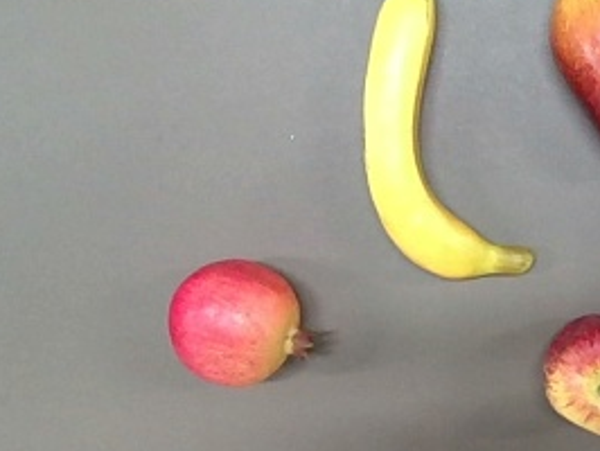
What's the as-the-crow-flies distance from the banana at pixel (402, 154) to pixel (240, 113)? [cm] Answer in JSON. -> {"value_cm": 11.2}
What's the as-the-crow-flies distance from pixel (537, 416) to pixel (587, 366)? [cm] Answer in JSON. -> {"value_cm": 8.1}
What's the as-the-crow-flies distance from pixel (310, 143) to pixel (25, 224)? [cm] Answer in JSON. -> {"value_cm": 19.9}
